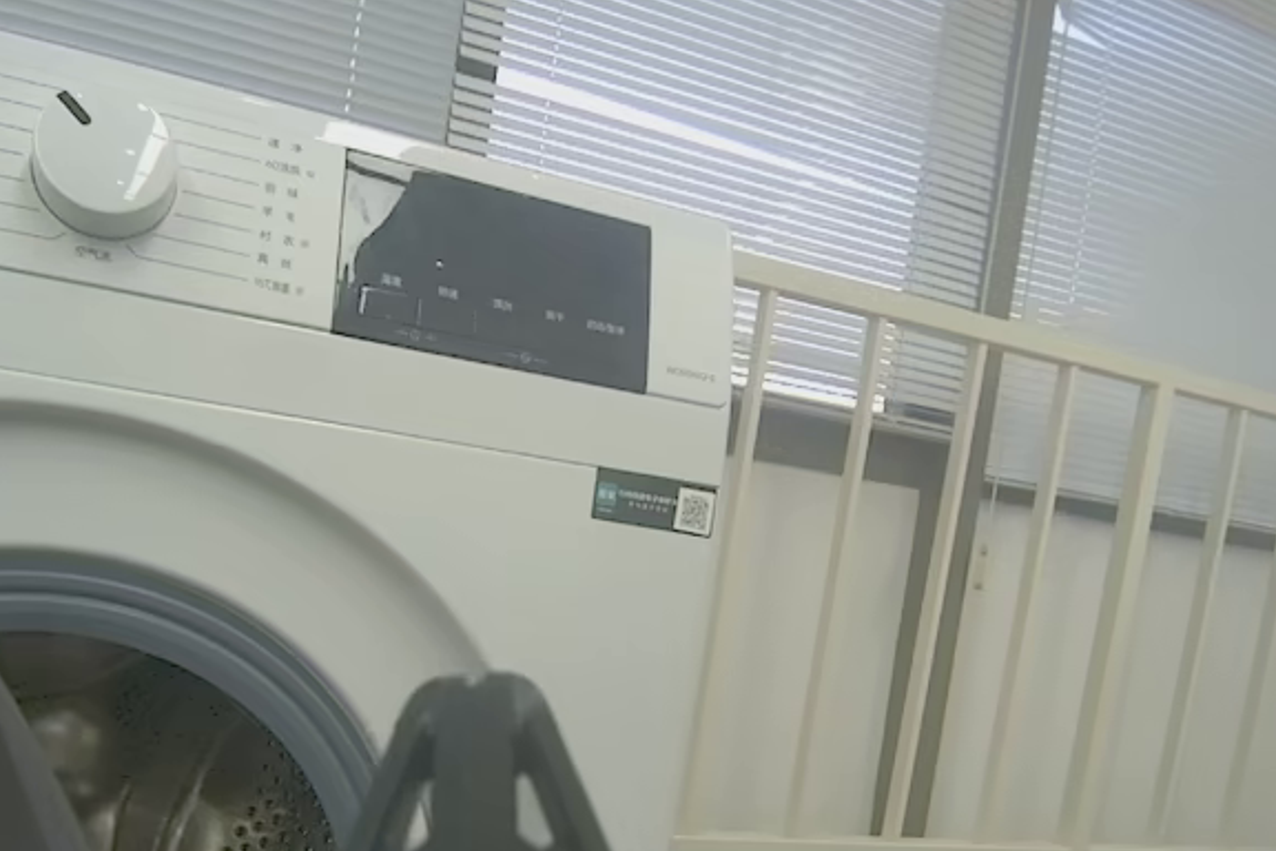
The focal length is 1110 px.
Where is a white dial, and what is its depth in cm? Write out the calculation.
Pixel: (109, 176)
Edge pixels: (32, 156), (179, 179)
Size in the image = √((179 - 32)² + (179 - 156)²) = 149 px
True size ≈ 5.2 cm
Depth = focal length · true size / size in the image = 1110 · 5.2 / 149 = 38.7 cm
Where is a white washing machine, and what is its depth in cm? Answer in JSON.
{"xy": [275, 364], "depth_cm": 44.4}
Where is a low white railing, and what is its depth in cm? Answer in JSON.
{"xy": [1053, 814], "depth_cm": 149.9}
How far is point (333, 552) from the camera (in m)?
0.467
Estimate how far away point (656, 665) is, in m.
0.511
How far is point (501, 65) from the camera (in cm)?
126.5
